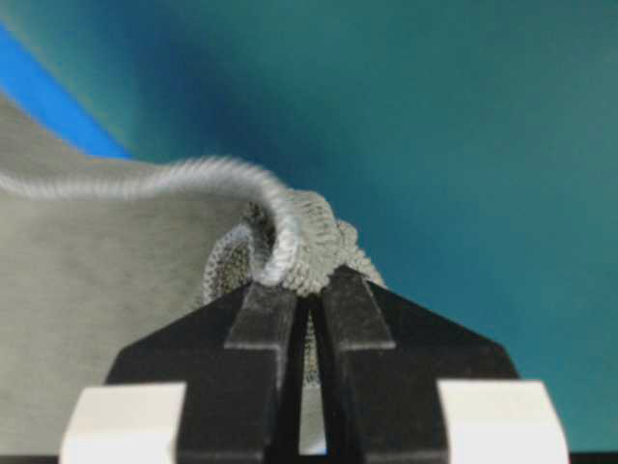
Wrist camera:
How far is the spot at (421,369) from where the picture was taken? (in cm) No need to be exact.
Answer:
8
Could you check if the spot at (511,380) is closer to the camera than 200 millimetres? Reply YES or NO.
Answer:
YES
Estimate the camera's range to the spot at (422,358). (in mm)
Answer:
84
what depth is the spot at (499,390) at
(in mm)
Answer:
78
